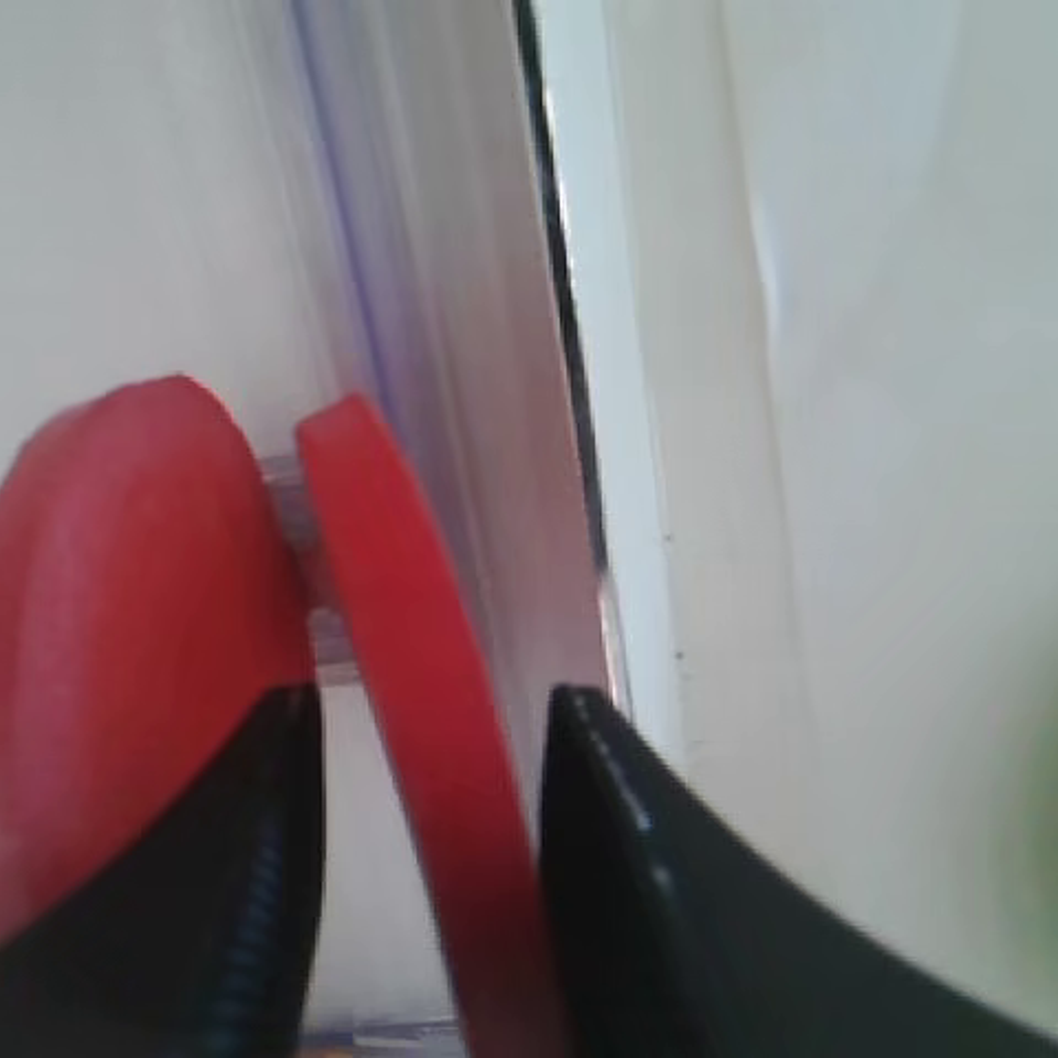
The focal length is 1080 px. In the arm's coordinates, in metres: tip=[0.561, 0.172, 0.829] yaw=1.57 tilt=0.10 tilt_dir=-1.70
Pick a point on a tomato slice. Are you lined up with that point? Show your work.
Tomato slice: at (386, 556)
Where the gripper would land: (459, 556)
Error right in the image ≈ -0.002 m
Error up in the image ≈ 0.032 m
Image right, in the arm's axes = (cos(yaw), sin(yaw)) = (cos(1.57), sin(1.57)) = (0.001, 1.000)
Image up, in the arm's axes = (-sin(yaw), cos(yaw)) = (-1.000, 0.001)
Move = error right × image right + error up × image up = -0.002 × (0.001, 1.000) + 0.032 × (-1.000, 0.001) = (-0.032, -0.002) m
New position = tip + move = (0.561, 0.172) + (-0.032, -0.002) = (0.529, 0.170) m
Length of the move = √((-0.032)² + (-0.002)²) = 0.032 m
Lined up (within 0.02 m)? 0.032 ≥ 0.02, so no
